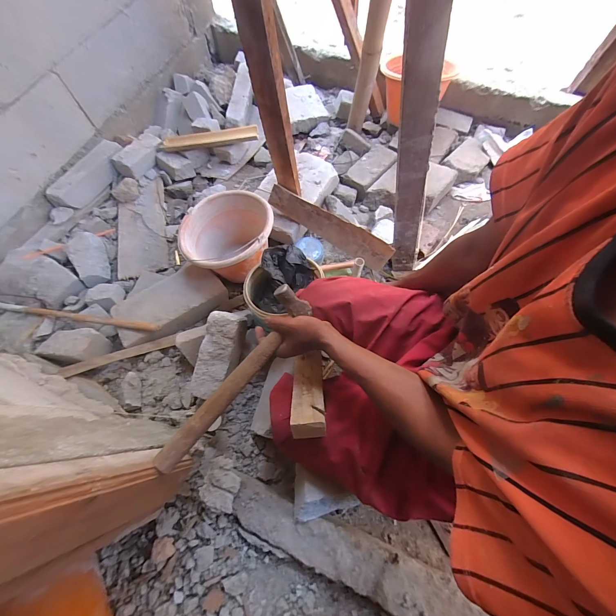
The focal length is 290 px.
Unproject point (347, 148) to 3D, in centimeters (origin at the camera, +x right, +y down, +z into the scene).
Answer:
(14.8, -59.2, 109.3)

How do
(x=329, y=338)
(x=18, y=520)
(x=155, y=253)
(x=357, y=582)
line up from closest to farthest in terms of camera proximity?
1. (x=18, y=520)
2. (x=329, y=338)
3. (x=357, y=582)
4. (x=155, y=253)

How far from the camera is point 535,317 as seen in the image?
8.38 inches

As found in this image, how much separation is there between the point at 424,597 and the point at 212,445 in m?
0.487

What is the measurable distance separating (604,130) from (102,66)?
4.213ft

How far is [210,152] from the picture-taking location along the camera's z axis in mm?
1043

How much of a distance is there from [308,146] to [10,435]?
1158 millimetres

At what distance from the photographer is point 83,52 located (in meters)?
0.863

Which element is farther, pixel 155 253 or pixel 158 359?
pixel 155 253

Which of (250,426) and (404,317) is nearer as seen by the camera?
(404,317)

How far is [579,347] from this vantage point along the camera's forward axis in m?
0.184

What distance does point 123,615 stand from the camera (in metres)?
0.546

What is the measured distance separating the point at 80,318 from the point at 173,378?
0.986ft

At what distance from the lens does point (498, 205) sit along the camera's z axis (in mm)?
347

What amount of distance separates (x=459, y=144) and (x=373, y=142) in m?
0.324

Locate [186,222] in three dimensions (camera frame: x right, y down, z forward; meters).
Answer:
(-0.326, -0.228, 0.787)

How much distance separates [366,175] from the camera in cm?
101.4

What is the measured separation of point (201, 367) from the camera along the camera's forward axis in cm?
66.5

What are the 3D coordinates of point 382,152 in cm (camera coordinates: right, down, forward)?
(26.9, -56.2, 106.4)

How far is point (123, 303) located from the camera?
795 millimetres

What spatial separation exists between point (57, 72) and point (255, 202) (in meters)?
0.660

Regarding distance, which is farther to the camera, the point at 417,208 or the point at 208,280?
the point at 208,280

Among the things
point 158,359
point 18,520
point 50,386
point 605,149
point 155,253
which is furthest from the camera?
point 155,253
